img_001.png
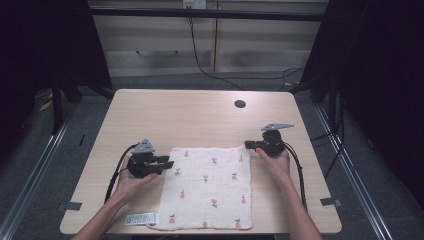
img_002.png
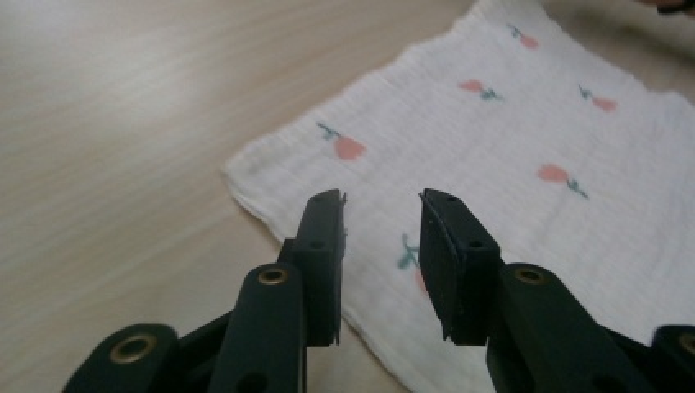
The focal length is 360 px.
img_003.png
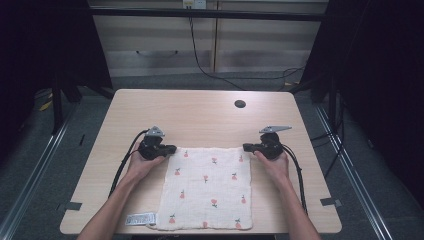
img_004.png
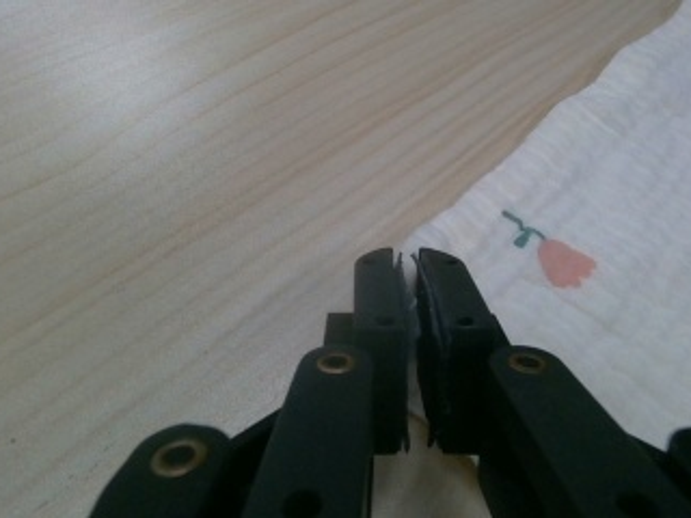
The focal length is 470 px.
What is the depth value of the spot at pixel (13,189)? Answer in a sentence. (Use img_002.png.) Its depth is about 0.144 metres.
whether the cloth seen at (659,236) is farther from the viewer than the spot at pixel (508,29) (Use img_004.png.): no
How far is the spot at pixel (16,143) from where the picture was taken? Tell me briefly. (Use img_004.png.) 0.132 metres.
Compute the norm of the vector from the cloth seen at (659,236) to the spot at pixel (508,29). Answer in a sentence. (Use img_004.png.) That's roughly 0.102 metres.
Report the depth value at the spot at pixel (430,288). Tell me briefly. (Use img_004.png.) Looks like 0.087 metres.
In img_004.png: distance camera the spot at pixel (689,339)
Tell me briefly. Maybe 0.120 metres.
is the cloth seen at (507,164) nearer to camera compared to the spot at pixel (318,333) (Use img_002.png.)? no
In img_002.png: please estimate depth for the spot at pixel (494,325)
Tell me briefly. Roughly 0.073 metres from the viewpoint.
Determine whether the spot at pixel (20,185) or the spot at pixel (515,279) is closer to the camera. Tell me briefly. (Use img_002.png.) Looks like the spot at pixel (515,279).
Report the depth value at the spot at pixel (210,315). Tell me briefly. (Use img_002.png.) 0.127 metres or so.
